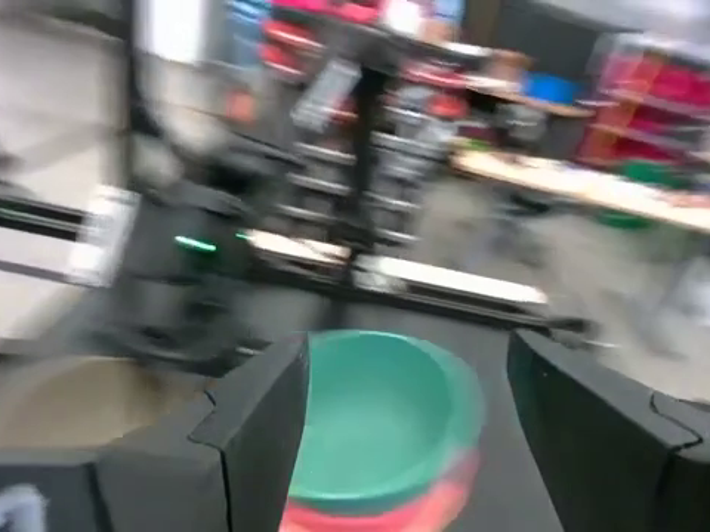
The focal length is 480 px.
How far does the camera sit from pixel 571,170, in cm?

262.2 centimeters.

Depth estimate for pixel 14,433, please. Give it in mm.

394 millimeters.

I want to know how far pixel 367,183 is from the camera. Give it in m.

0.687 meters.

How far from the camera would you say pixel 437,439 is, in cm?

29.7 centimeters.

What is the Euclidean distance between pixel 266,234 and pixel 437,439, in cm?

67.4 centimeters.

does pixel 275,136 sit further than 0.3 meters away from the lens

Yes.

